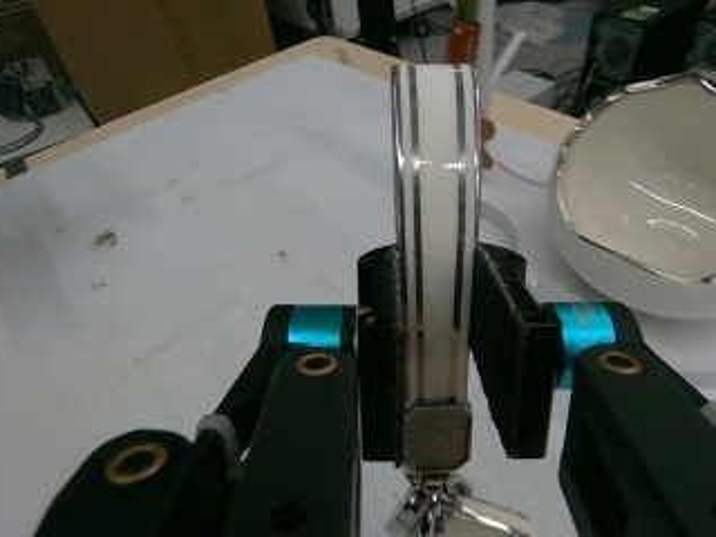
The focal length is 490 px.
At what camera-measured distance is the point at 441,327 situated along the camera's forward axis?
89 millimetres

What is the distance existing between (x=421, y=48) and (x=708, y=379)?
2.203 m

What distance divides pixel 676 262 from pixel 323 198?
0.260 metres

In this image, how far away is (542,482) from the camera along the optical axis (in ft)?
0.733

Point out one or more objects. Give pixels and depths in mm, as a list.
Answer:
- bowl [696, 211]: 278 mm

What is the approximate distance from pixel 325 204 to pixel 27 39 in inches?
77.28

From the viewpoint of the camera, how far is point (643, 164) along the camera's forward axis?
285 millimetres

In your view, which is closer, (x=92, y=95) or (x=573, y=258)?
(x=573, y=258)

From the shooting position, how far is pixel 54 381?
310 millimetres

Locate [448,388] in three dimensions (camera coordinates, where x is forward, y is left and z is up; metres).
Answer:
(0.092, -0.017, -0.023)

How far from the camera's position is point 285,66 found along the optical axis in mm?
620

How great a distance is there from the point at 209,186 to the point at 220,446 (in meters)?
0.410

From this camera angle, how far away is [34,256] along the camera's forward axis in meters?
0.406

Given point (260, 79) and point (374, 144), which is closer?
point (374, 144)

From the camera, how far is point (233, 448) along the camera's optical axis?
0.065 m

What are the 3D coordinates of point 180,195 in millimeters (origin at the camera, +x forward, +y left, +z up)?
(440, 157, 64)

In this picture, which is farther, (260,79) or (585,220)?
(260,79)

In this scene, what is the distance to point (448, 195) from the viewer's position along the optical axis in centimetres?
8.6
